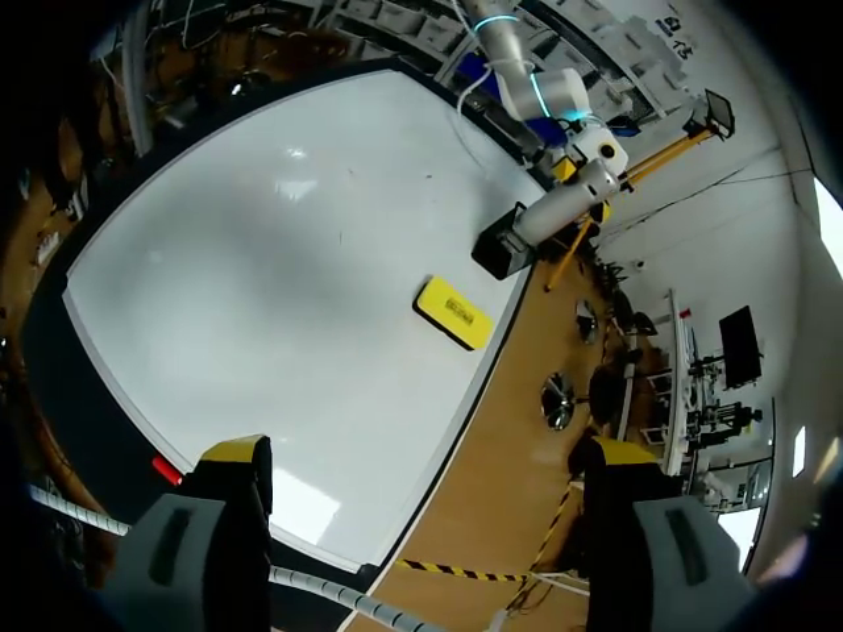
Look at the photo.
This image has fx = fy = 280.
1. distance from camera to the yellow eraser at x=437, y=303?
Its depth is about 35.5 centimetres.
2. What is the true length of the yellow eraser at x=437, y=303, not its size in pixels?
Approximately 11.2 centimetres.
